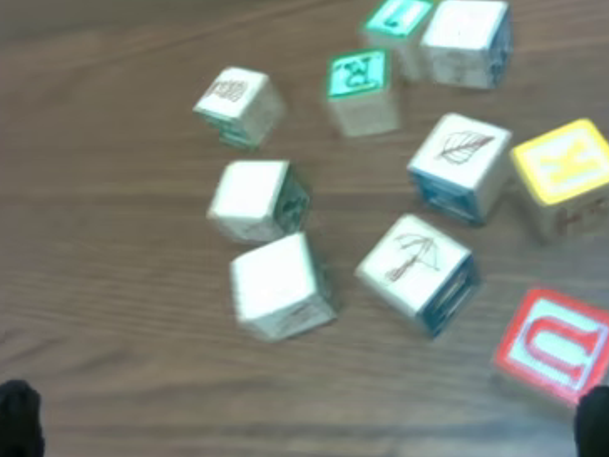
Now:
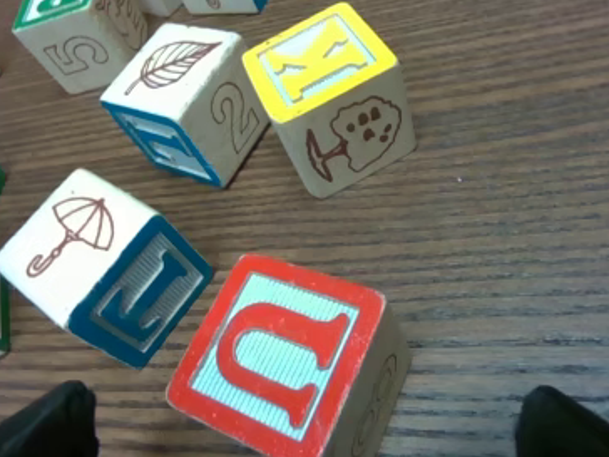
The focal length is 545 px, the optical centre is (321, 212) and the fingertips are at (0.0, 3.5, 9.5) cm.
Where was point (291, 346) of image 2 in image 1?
[569, 342]
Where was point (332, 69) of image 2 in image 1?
[582, 171]
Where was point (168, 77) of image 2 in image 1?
[461, 157]
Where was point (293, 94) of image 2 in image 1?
[555, 185]
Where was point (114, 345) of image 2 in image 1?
[430, 324]
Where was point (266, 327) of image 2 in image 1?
[553, 330]
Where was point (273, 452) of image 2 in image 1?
[562, 395]
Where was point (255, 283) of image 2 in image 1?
[543, 304]
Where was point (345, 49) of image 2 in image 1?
[590, 158]
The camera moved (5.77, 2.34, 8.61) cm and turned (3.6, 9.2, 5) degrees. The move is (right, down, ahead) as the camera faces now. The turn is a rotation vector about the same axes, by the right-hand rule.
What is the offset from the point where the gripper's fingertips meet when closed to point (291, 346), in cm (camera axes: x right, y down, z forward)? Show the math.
Same point in image 1: (569, 342)
Lens distortion: small
With the camera's turn undone = (569, 342) rotated by (-3.6, -9.2, -5) degrees = (484, 352)
Parallax in x = 484 − 291 = 193 px
Pixels from centre = 484 − 321 = 163 px
Depth = (focal length × move right − pixels from centre × move ahead) / parallax = (545 × 5.77 − 163 × 8.61) / 193 = (3144.65 − 1403.43) / 193 = 1741.22 / 193 = 9.0 cm
Right of the camera = (x − centre x) × depth / focal length = (291 − 321) × 9.0 / 545 = -0.5 cm
Down from the camera = (y − centre y) × depth / focal length = (346 − 212) × 9.0 / 545 = 2.2 cm
From the fingertips = (right, down, depth) − fingertips = (-0.5, 2.2, 9.0) − (0.0, 3.5, 9.5) = (-0.5, -1.3, -0.5) cm
Between the fingers? maybe
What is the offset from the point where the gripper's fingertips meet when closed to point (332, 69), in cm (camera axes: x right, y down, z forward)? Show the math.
Same point in image 1: (582, 171)
Lens distortion: small
With the camera's turn undone = (582, 171) rotated by (-3.6, -9.2, -5) degrees = (478, 189)
Parallax in x = 478 − 332 = 146 px
Pixels from centre = 478 − 321 = 157 px
Depth = (focal length × move right − pixels from centre × move ahead) / parallax = (545 × 5.77 − 157 × 8.61) / 146 = (3144.65 − 1351.77) / 146 = 1792.88 / 146 = 12.3 cm
Right of the camera = (x − centre x) × depth / focal length = (332 − 321) × 12.3 / 545 = 0.2 cm
Down from the camera = (y − centre y) × depth / focal length = (69 − 212) × 12.3 / 545 = -3.2 cm
From the fingertips = (right, down, depth) − fingertips = (0.2, -3.2, 12.3) − (0.0, 3.5, 9.5) = (0.2, -6.7, 2.8) cm
Between the fingers? no
